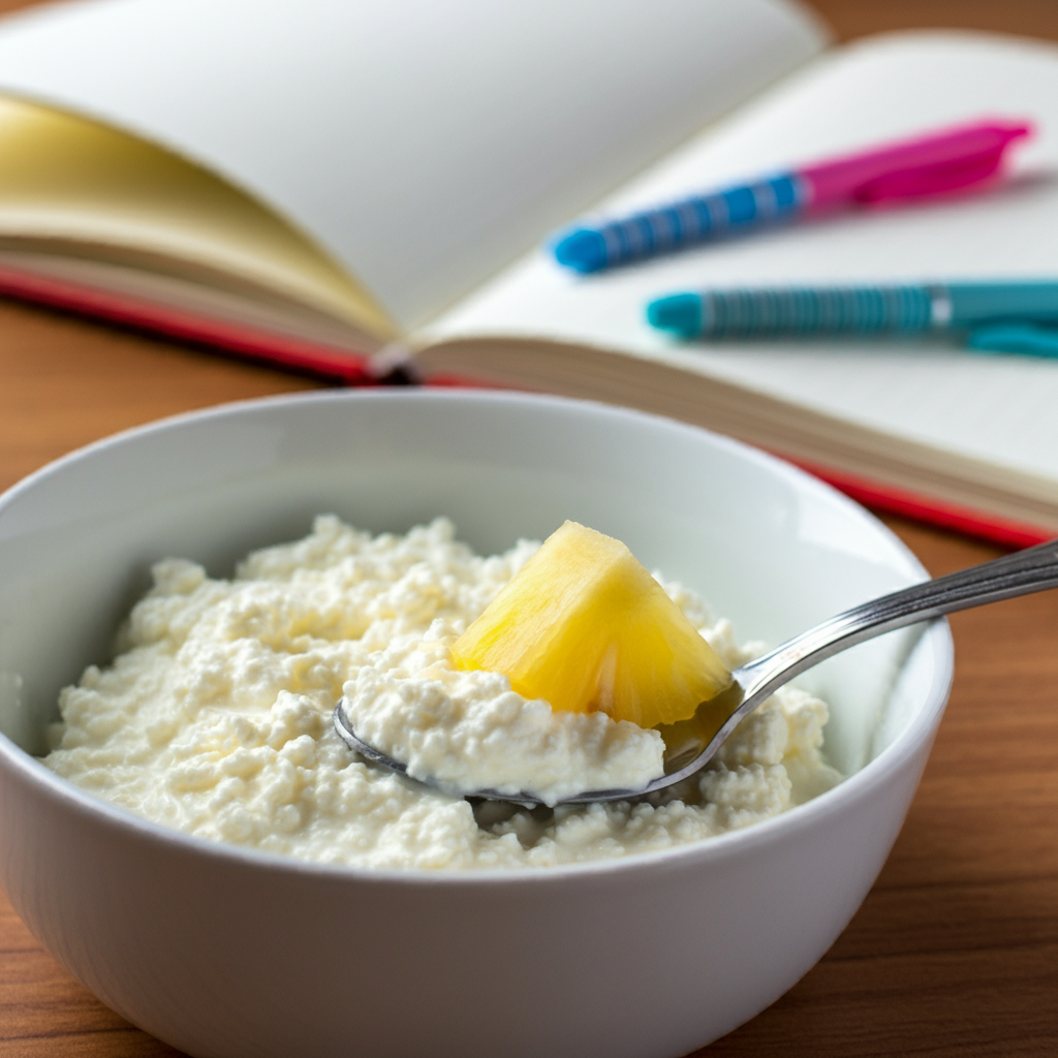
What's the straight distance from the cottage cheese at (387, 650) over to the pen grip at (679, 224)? 168 millimeters
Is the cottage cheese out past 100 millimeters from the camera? yes
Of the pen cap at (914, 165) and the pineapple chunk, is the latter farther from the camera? no
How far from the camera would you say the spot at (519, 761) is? 268 millimeters
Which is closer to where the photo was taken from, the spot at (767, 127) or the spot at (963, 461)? the spot at (963, 461)
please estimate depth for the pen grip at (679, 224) 422 millimeters
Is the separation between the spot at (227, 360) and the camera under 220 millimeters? no
